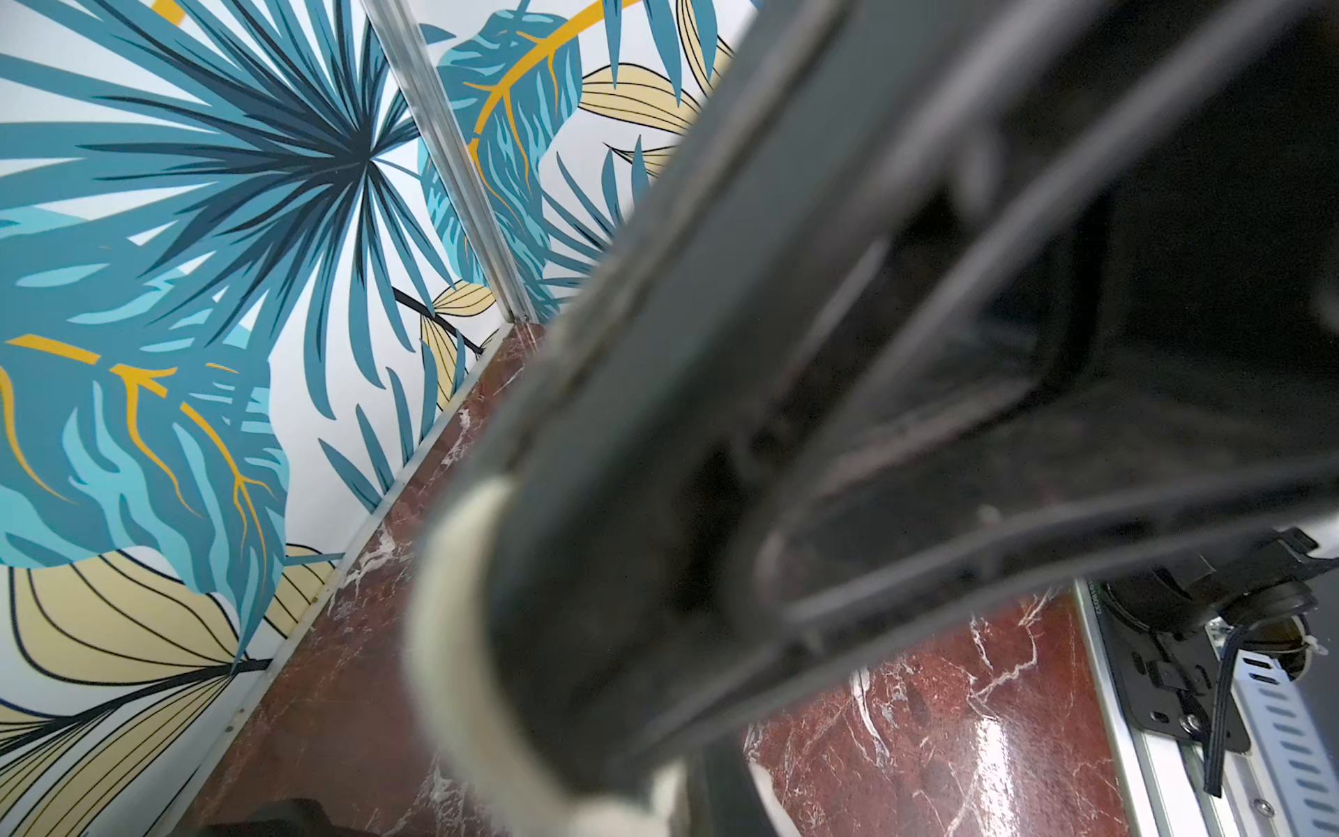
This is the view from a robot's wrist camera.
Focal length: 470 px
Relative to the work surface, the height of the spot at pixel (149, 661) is 3.2 inches.
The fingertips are 13.7 inches off the work surface.
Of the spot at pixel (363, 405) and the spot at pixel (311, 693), the spot at pixel (311, 693) is lower.
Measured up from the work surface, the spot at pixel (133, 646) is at 4.0 inches.
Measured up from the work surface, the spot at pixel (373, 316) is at 5.6 inches.
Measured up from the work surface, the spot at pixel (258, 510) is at 3.7 inches.
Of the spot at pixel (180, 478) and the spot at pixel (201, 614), the spot at pixel (180, 478) is higher.
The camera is 17.8 inches above the work surface.
